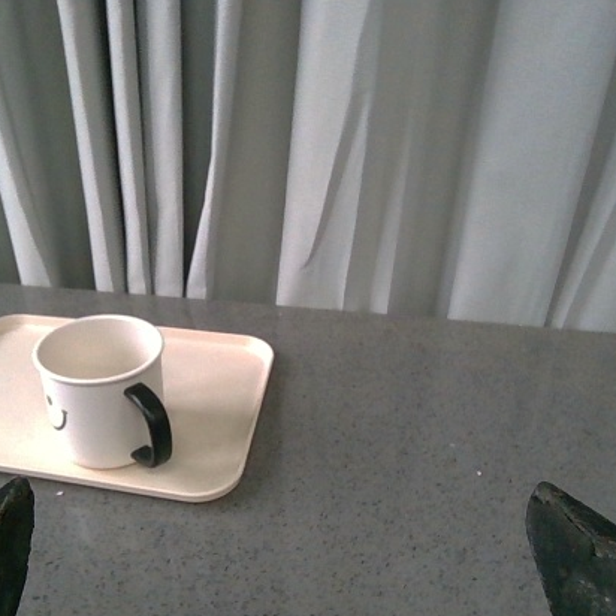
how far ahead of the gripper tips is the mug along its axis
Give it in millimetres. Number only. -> 347
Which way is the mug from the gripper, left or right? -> left
